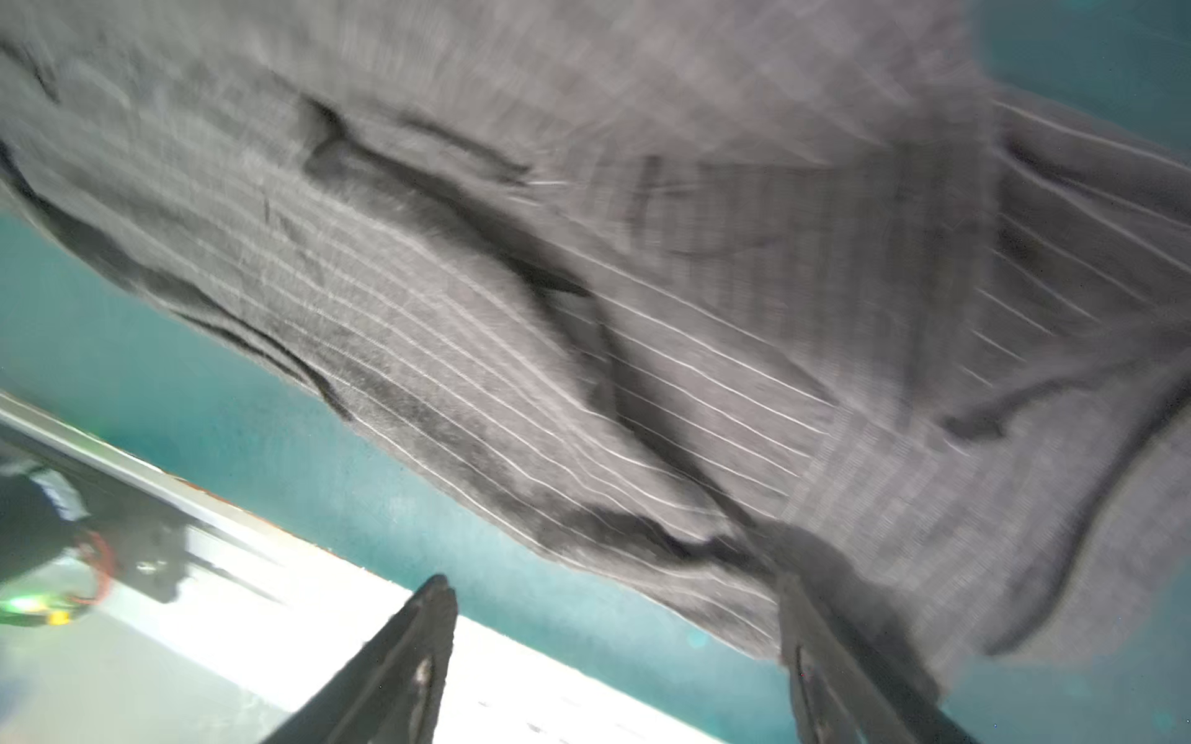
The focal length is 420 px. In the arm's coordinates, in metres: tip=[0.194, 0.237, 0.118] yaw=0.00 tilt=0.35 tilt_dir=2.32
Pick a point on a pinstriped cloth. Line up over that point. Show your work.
Pinstriped cloth: at (742, 296)
Where the gripper would land: (653, 428)
Gap right in the picture ~ 0.036 m
Gap up in the picture ~ 0.058 m
Picture right, in the arm's axes = (cos(yaw), sin(yaw)) = (cos(0.00), sin(0.00)) = (1.000, 0.000)
Picture up, in the arm's axes = (-sin(yaw), cos(yaw)) = (0.000, 1.000)
Move = gap right * picture right + gap up * picture up = 0.036 * (1.000, 0.000) + 0.058 * (0.000, 1.000) = (0.036, 0.058) m
Goal = tip + move = (0.194, 0.237) + (0.036, 0.058) = (0.230, 0.295) m
Distance to move = sqrt(0.036**2 + 0.058**2) = 0.068 m
Lined up to begin with (within 0.02 m)? 0.068 >= 0.02, so no
